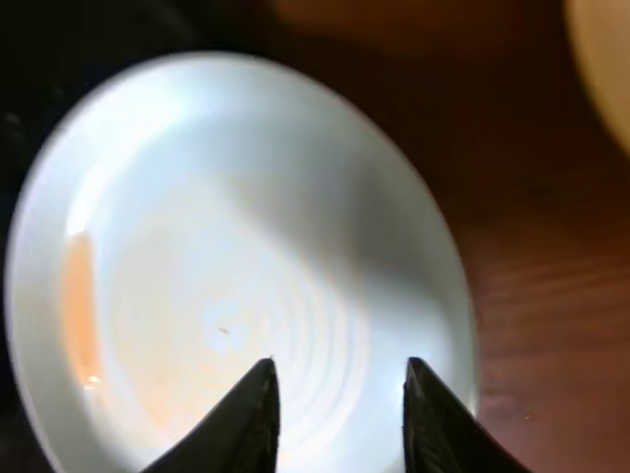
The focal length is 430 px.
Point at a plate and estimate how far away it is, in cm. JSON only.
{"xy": [231, 240], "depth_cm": 17.9}
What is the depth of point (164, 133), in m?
0.18
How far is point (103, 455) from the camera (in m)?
0.19
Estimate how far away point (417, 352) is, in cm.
16.9
